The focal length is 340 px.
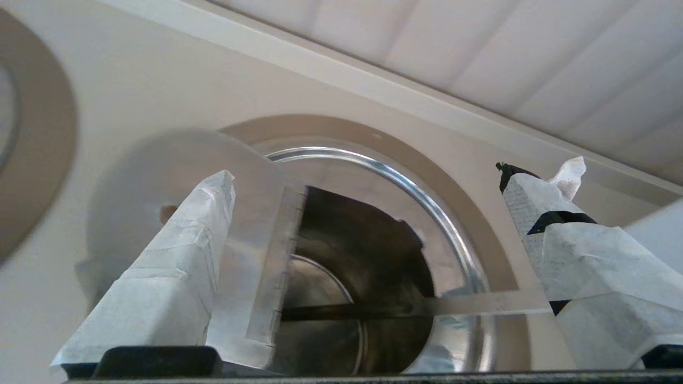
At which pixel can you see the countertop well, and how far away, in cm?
[363, 256], 27.1 cm

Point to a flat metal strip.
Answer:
(479,305)

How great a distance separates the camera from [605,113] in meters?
0.379

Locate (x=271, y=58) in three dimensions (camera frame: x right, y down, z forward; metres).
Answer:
(-0.066, -0.121, 0.310)

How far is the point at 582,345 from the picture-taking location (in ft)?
0.258

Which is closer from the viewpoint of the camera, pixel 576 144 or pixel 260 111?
pixel 260 111

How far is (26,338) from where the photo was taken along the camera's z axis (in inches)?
6.94

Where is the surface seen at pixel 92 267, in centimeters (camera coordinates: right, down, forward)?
(-15.0, 4.5, 20.2)

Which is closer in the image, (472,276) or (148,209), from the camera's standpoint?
(148,209)

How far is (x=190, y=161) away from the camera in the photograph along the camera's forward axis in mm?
245

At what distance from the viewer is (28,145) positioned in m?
0.221

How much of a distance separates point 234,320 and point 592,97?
407 millimetres

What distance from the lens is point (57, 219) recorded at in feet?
0.682

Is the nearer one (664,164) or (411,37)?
(411,37)

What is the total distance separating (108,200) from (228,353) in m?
0.128

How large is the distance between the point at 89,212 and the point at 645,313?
0.873 ft

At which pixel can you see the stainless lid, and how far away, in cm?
[256,214], 23.9 cm

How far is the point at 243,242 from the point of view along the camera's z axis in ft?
0.745

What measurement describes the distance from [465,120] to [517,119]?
9.3 cm

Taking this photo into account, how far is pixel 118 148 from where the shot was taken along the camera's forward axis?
241mm
